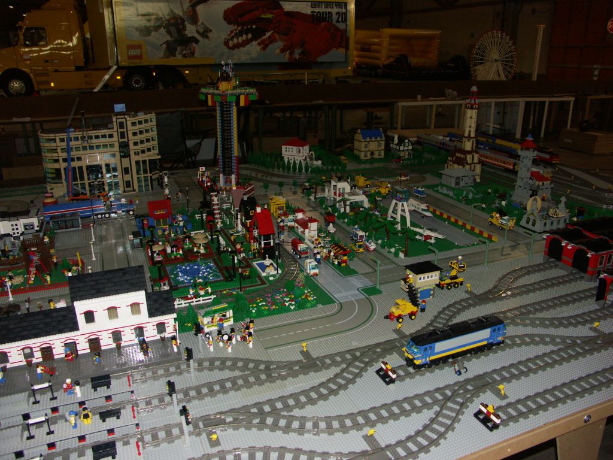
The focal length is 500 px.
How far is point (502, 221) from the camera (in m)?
2.467
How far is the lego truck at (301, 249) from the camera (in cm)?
218.0
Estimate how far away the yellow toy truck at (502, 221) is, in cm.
249.2
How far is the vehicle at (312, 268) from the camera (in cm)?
198.7
